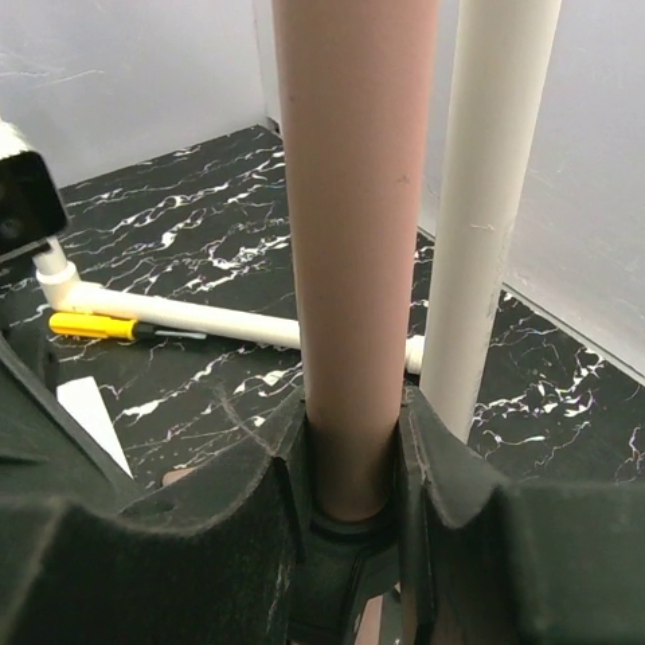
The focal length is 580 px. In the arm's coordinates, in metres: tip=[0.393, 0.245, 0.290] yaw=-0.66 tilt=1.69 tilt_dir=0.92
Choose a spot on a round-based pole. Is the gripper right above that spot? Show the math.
Round-based pole: at (354, 46)
Going straight down, the gripper lands: below the picture
Error right in the picture ≈ 0.001 m
Error up in the picture ≈ -0.029 m (measured in the arm's xy plane; from this camera angle, the point appears above the landing spot)
Picture right, in the arm's axes = (cos(yaw), sin(yaw)) = (cos(-0.66), sin(-0.66)) = (0.790, -0.613)
Picture up, in the arm's axes = (-sin(yaw), cos(yaw)) = (0.613, 0.790)
Move = error right × picture right + error up × picture up = 0.001 × (0.790, -0.613) + (-0.029) × (0.613, 0.790) = (-0.017, -0.024) m
Target = tip + move = (0.393, 0.245) + (-0.017, -0.024) = (0.376, 0.221) m
Length of the move = √((-0.017)² + (-0.024)²) = 0.029 m
Lined up (within 0.02 m)? 0.029 ≥ 0.02, so no
